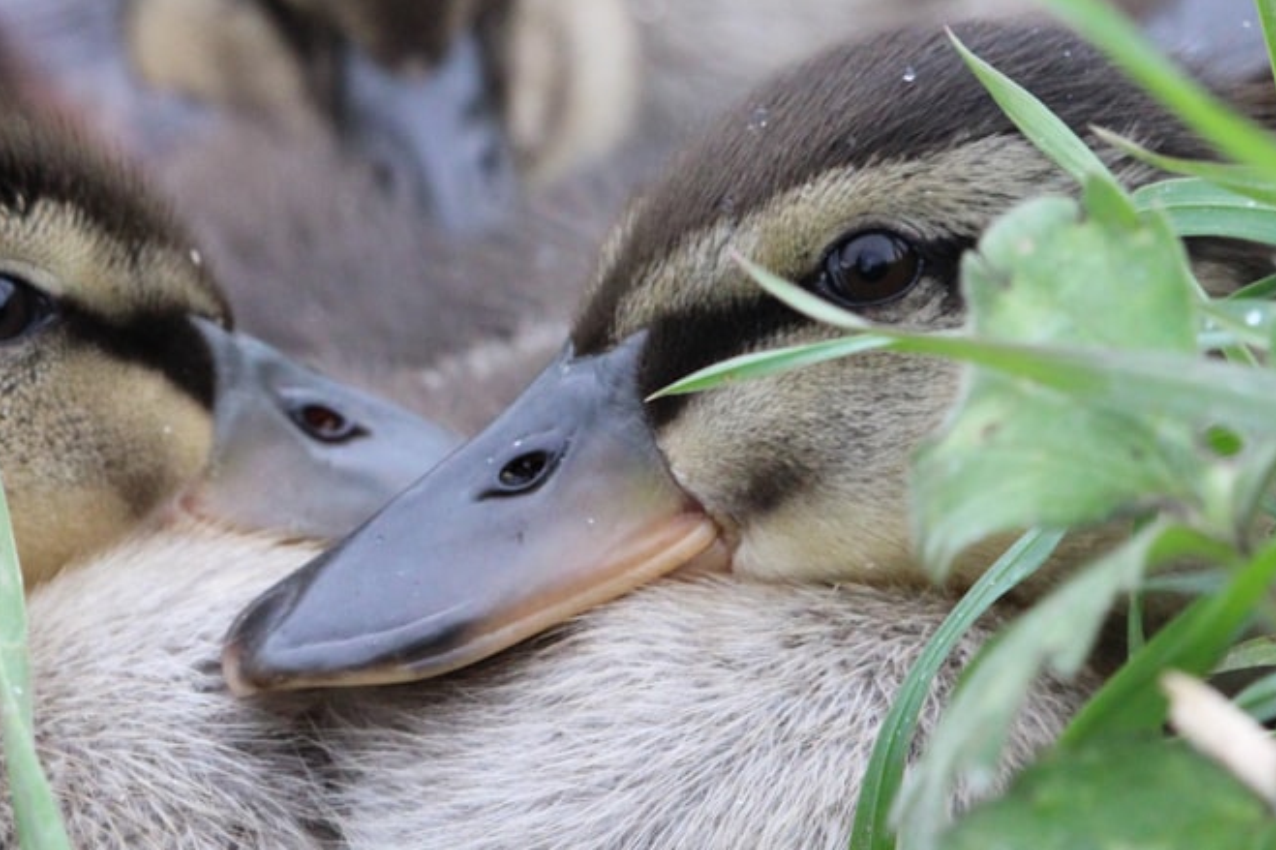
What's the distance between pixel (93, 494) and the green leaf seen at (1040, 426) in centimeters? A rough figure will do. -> 9
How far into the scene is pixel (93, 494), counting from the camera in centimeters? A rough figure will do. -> 30
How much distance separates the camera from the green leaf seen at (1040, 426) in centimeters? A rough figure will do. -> 22
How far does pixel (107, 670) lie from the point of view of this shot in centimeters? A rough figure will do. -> 28
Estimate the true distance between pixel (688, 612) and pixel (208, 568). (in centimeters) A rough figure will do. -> 4
